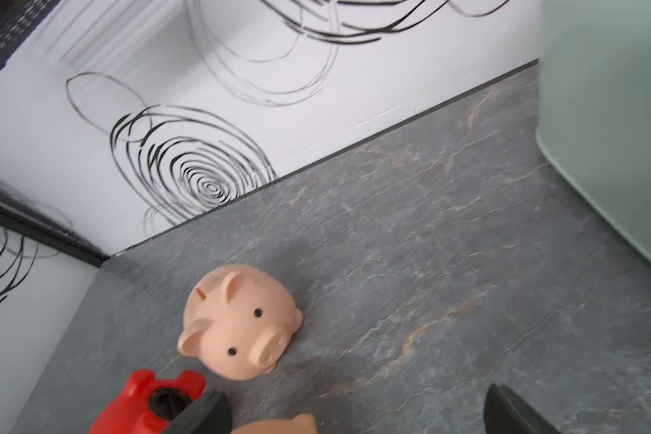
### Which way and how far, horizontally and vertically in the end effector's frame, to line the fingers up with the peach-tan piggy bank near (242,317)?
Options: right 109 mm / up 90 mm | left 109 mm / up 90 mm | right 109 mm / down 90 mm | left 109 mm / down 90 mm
left 109 mm / down 90 mm

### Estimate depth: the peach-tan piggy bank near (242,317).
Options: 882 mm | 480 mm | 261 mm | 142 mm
261 mm

